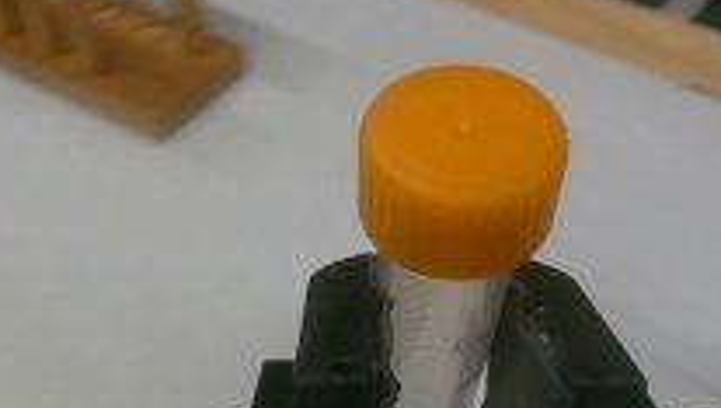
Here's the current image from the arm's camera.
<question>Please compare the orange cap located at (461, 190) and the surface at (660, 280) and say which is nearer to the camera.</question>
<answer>orange cap located at (461, 190)</answer>
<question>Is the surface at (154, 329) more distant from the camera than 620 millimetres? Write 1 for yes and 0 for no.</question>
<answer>0</answer>
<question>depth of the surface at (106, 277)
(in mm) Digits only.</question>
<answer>292</answer>
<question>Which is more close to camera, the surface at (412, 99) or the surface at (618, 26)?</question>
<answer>surface at (412, 99)</answer>
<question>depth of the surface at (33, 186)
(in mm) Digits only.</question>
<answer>326</answer>
